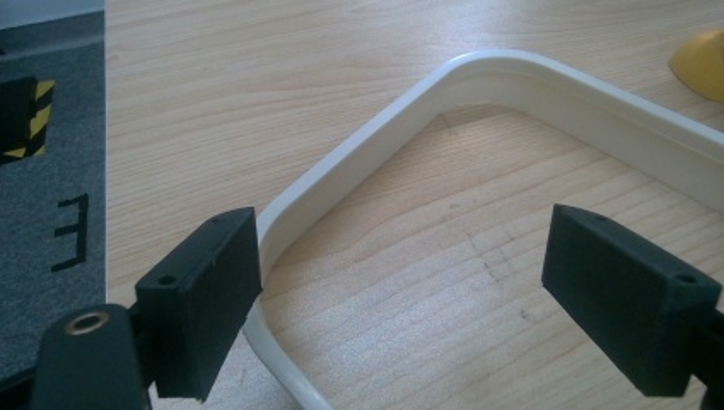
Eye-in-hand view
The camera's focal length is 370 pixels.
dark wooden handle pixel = not in frame
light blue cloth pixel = not in this picture
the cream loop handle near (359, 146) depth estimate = 144 mm
